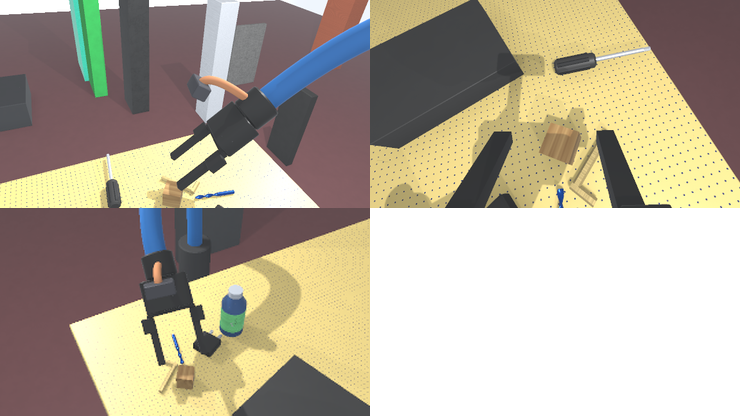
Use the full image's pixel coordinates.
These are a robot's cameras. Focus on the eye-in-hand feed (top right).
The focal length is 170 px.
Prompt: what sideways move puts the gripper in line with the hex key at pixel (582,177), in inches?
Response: right by 1.0 inches

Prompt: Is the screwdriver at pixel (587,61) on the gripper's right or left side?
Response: right

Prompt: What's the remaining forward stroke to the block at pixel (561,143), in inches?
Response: roughly 1.0 inches

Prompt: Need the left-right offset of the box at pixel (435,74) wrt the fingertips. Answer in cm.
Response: left by 17.2 centimeters

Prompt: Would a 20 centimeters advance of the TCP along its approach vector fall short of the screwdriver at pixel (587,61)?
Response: nope

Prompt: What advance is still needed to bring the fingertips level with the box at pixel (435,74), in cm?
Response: roughly 11.7 centimeters

